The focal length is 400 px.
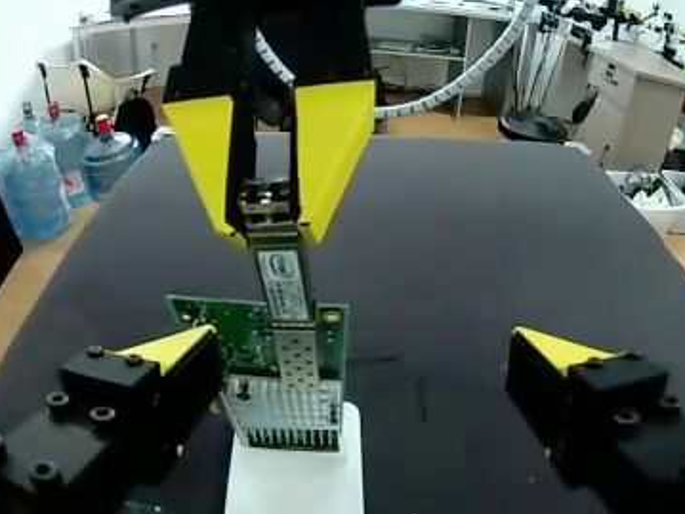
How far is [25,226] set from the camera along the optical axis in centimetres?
136.1

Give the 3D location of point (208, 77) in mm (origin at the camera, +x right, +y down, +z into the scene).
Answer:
(-38, -48, 98)

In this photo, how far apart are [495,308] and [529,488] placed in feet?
0.53

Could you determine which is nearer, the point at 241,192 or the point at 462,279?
the point at 241,192

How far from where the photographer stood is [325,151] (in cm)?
9.4

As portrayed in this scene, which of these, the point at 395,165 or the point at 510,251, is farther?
the point at 395,165

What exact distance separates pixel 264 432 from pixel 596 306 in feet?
1.00

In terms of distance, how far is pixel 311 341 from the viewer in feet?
0.46

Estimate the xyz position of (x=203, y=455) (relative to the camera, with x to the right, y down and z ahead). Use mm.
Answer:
(-91, 134, 231)

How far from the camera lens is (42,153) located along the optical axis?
1283 millimetres

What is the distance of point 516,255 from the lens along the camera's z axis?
0.38m

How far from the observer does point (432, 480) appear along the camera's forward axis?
0.22 m

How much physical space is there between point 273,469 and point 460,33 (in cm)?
265.7

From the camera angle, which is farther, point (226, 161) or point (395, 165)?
point (395, 165)

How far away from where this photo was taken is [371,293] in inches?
13.51

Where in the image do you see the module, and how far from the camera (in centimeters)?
(281,281), 11.5 centimeters

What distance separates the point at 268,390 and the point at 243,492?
99 millimetres

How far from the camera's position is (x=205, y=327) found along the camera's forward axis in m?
0.11
